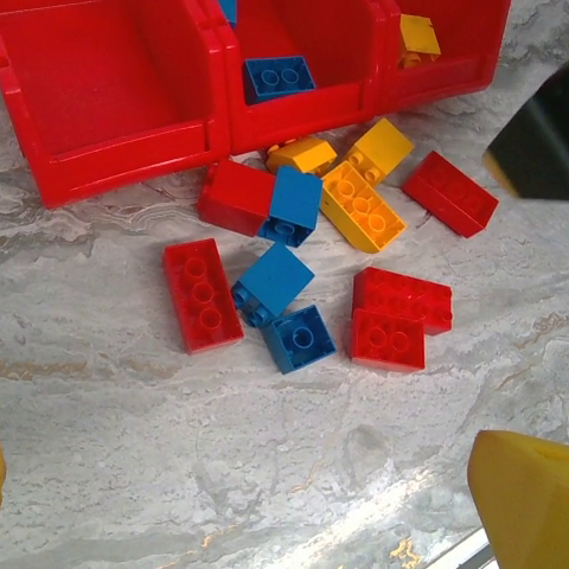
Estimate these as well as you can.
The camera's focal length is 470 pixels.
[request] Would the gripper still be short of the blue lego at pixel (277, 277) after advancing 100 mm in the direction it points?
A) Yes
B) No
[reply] A) Yes
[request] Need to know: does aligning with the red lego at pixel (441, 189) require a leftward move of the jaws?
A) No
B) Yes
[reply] A) No
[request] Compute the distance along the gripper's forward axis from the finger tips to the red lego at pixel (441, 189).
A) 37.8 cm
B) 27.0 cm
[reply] B) 27.0 cm
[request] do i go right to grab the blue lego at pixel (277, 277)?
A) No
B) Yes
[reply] B) Yes
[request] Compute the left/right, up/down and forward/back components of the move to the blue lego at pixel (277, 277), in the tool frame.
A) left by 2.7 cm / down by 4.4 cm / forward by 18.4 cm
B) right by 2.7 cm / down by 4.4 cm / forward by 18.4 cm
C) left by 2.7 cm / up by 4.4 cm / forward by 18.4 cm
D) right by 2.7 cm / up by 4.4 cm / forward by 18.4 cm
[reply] B) right by 2.7 cm / down by 4.4 cm / forward by 18.4 cm
